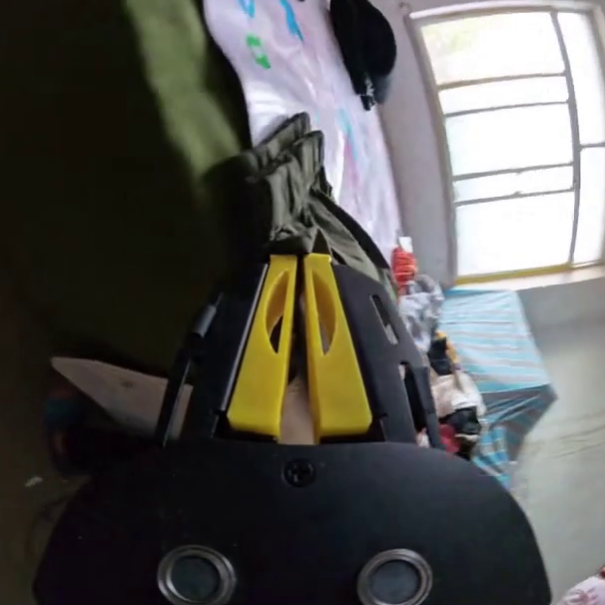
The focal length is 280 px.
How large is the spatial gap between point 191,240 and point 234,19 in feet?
0.77

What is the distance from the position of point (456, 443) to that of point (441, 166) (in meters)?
2.14

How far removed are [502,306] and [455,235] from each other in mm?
796

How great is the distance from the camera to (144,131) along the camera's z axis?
0.14m

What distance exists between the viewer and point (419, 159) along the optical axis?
213.9 cm

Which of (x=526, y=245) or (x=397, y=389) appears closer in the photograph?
(x=397, y=389)

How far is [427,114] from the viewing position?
1.92 meters

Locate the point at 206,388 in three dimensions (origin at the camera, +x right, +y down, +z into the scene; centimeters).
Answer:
(-2.5, 2.3, 7.2)

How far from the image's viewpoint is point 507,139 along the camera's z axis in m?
1.83

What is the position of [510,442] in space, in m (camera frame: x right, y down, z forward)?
(1.399, 0.995, 1.505)

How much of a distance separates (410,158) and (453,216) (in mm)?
667

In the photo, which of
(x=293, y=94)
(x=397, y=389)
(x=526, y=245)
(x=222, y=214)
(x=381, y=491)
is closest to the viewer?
(x=381, y=491)

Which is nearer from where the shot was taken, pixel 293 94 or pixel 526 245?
pixel 293 94

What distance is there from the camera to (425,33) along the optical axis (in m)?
1.56

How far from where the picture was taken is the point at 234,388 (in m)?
0.07

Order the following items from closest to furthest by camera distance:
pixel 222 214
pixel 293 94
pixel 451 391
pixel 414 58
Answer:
pixel 222 214 → pixel 293 94 → pixel 451 391 → pixel 414 58

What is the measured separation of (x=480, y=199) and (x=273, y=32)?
266.2 cm

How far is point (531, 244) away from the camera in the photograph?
2247mm

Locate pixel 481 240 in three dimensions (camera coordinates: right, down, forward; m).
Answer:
(1.778, -0.559, 2.425)

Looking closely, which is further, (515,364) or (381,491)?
(515,364)

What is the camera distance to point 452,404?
1287 mm

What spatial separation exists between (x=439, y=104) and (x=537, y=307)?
222.4 cm

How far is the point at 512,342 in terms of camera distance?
6.122ft
